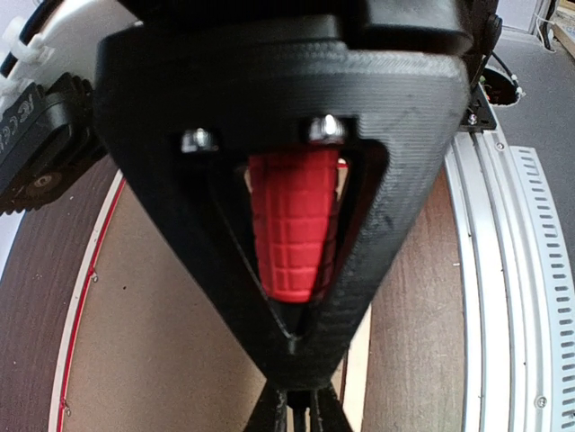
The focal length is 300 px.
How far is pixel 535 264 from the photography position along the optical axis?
0.755ft

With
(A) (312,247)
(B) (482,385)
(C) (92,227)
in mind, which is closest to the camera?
(A) (312,247)

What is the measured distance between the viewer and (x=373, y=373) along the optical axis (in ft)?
0.735

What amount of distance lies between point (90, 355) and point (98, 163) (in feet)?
1.026

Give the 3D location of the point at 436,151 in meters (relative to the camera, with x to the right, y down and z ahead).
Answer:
(0.024, -0.012, 0.046)

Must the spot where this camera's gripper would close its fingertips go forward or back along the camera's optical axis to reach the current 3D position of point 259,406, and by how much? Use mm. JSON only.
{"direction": "back", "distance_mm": 24}

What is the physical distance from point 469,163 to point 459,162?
0.040 ft

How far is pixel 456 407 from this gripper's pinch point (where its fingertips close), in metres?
0.194

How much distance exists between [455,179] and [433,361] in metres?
0.186

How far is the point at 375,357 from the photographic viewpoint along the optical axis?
23.0 cm

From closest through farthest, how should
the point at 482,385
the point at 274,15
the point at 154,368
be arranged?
1. the point at 274,15
2. the point at 482,385
3. the point at 154,368

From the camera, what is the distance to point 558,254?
8.90 inches

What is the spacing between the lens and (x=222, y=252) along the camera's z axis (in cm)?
5.7

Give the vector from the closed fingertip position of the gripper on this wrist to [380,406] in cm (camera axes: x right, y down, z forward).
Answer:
(6.9, 9.5, 11.7)

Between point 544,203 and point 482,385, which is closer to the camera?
point 482,385

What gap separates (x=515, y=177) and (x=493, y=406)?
237 millimetres

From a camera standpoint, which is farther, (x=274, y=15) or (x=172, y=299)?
(x=172, y=299)

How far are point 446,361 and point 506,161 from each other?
0.232m

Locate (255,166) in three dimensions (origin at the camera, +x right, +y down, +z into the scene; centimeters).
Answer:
(-0.8, -1.2, 5.9)

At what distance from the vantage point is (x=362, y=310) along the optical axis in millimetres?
62

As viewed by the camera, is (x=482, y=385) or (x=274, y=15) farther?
(x=482, y=385)

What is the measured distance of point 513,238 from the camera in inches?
9.73

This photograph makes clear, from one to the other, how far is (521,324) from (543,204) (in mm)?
136

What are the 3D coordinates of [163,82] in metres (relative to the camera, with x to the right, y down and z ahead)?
(-0.020, -0.022, 0.040)

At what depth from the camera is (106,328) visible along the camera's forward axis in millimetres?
274

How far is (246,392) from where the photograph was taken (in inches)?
8.85

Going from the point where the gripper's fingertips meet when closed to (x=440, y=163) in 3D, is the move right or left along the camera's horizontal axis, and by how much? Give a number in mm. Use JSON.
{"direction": "right", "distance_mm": 24}
